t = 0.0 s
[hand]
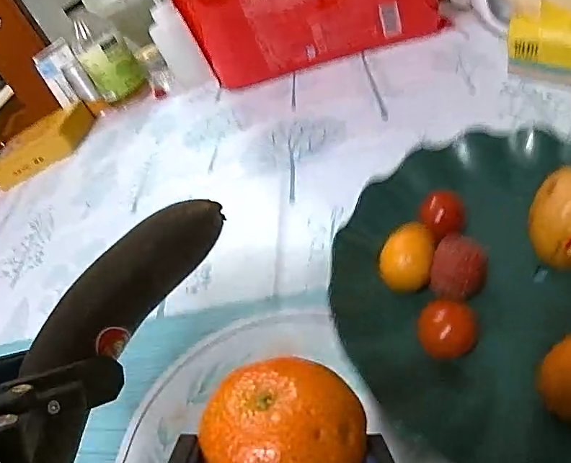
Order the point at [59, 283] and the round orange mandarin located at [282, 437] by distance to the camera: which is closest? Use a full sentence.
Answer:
Between the point at [59, 283] and the round orange mandarin located at [282, 437], the one that comes first in depth is the round orange mandarin located at [282, 437].
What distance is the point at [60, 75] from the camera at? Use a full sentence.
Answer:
The distance from the camera to the point at [60, 75] is 66.4 cm.
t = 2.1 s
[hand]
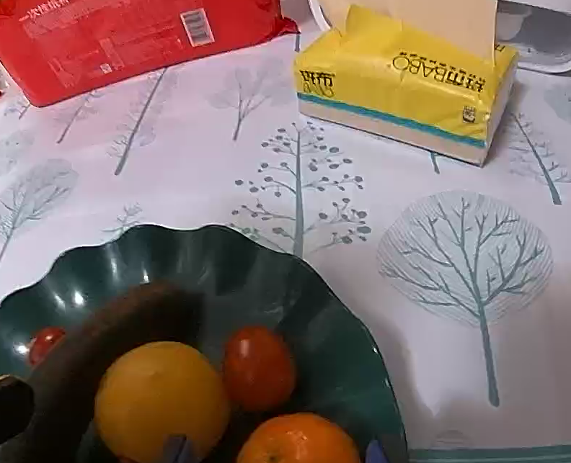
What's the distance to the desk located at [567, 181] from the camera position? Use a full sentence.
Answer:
From where the picture was taken, the desk located at [567, 181] is about 24.7 cm away.
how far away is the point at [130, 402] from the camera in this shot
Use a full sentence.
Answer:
Relative to the camera, the point at [130, 402] sits at a depth of 14.0 cm.
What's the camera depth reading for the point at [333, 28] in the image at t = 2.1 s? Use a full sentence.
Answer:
In camera coordinates, the point at [333, 28] in the image at t = 2.1 s has a depth of 28.5 cm.
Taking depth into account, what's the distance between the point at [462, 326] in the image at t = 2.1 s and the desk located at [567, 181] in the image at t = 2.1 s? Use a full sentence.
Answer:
Taking depth into account, the point at [462, 326] in the image at t = 2.1 s and the desk located at [567, 181] in the image at t = 2.1 s are 14.0 cm apart.
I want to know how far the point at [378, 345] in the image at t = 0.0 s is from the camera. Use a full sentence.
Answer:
The point at [378, 345] in the image at t = 0.0 s sits 21.3 cm from the camera.
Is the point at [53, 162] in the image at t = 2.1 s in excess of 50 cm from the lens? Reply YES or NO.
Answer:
NO
